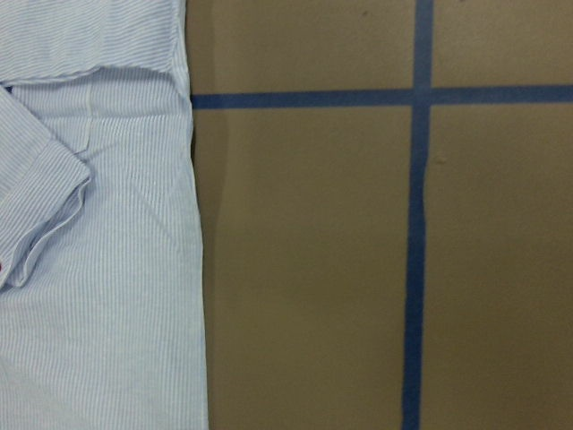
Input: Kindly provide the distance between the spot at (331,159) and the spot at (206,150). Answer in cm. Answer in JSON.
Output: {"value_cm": 8.0}
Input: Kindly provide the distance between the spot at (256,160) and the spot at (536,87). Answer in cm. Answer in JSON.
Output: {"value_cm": 16.1}
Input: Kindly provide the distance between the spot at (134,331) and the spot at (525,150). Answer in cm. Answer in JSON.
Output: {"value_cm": 25.1}
